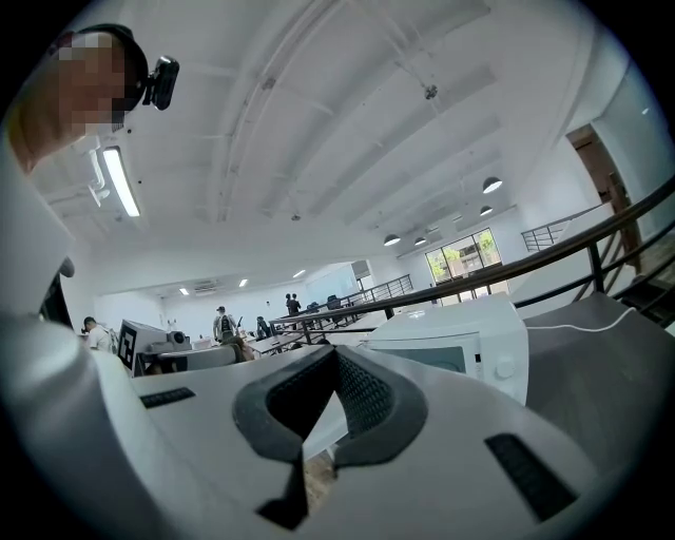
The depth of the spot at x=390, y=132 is 260.7 cm.
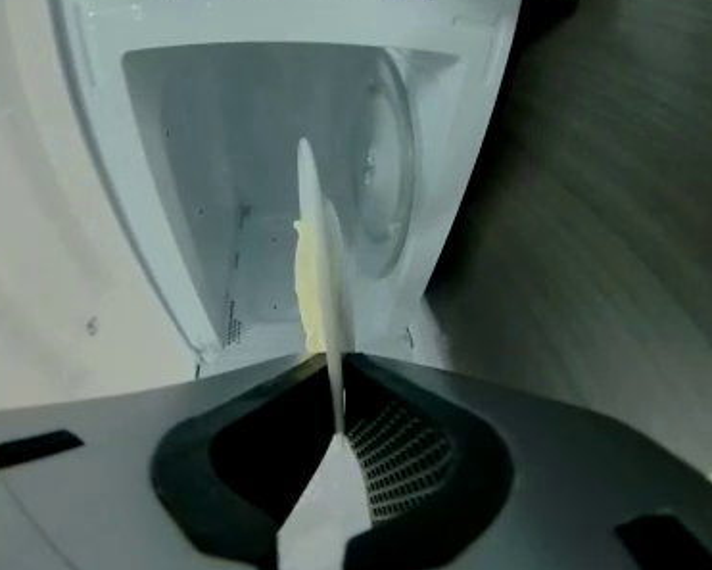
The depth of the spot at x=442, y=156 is 17.5 cm.
